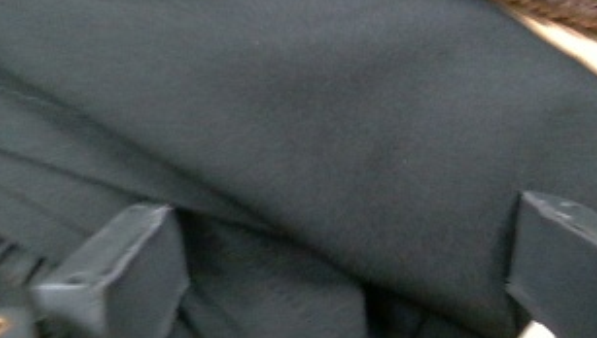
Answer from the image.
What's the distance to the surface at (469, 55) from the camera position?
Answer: around 0.124 m
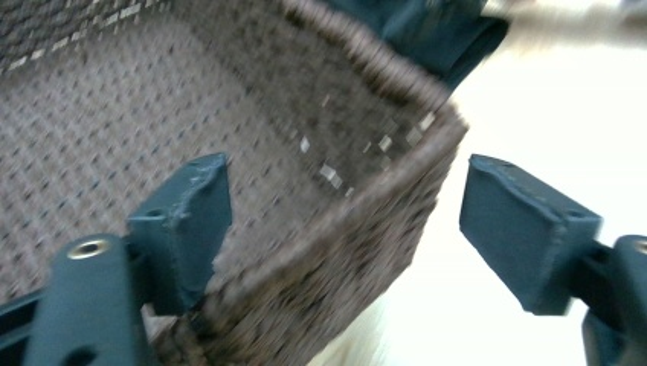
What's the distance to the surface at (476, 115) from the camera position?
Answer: around 0.252 m
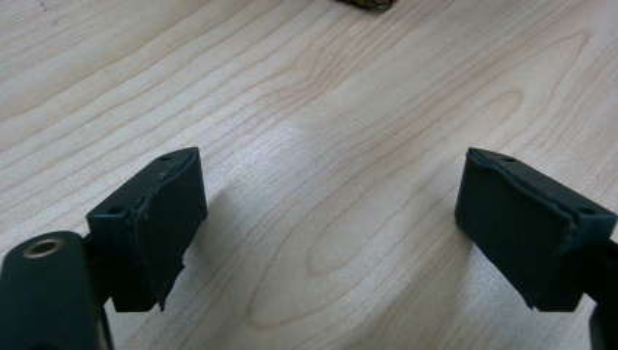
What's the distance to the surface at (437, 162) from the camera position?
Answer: around 0.111 m
